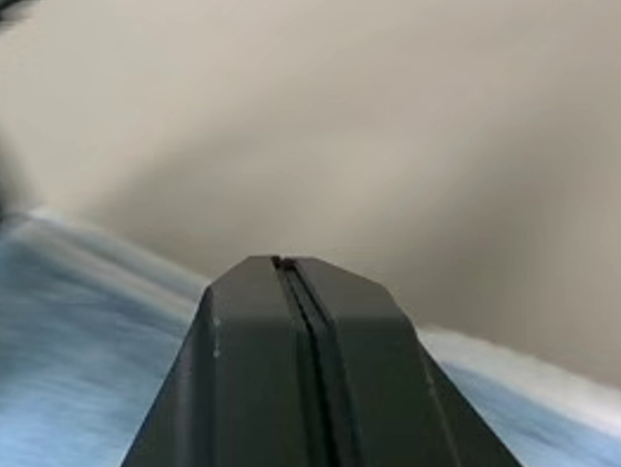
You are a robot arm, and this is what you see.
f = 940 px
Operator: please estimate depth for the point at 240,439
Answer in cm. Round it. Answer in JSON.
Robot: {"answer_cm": 7}
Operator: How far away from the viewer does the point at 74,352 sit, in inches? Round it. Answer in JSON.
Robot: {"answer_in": 10}
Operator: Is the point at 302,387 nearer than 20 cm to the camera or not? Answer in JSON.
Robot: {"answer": true}
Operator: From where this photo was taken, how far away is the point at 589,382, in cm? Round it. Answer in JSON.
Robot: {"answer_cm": 20}
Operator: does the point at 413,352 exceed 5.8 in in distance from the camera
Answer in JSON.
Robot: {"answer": false}
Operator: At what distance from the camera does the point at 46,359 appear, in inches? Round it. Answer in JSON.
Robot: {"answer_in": 10}
